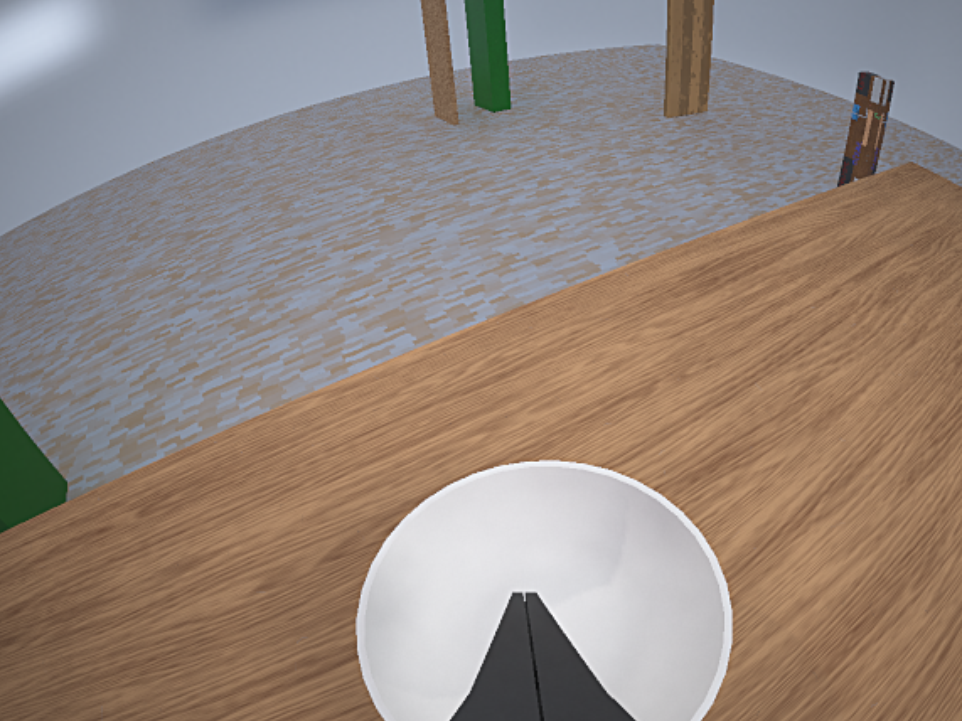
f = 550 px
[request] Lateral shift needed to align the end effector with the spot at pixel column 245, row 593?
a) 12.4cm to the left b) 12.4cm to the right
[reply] a) 12.4cm to the left
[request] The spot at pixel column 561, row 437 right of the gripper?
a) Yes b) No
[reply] a) Yes
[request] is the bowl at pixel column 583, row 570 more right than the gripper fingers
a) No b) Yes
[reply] b) Yes
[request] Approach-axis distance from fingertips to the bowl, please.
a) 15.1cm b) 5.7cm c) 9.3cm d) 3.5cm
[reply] b) 5.7cm
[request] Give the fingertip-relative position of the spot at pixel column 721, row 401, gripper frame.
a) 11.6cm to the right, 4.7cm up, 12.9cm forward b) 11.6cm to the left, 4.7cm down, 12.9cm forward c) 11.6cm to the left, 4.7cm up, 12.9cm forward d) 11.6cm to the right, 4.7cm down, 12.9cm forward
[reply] a) 11.6cm to the right, 4.7cm up, 12.9cm forward
